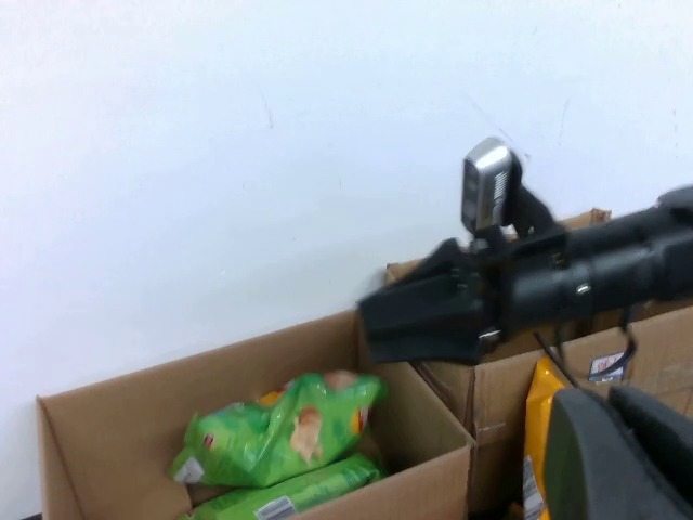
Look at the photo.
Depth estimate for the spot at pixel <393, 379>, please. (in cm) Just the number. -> 61.4
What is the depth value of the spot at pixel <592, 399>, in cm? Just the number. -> 10.3
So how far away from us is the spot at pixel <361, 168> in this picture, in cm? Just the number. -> 62.0
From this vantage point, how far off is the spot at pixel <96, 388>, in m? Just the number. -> 0.573
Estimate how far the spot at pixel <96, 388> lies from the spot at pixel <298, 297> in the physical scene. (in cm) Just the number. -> 20.3
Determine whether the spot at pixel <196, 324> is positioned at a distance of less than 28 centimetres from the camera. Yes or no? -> no
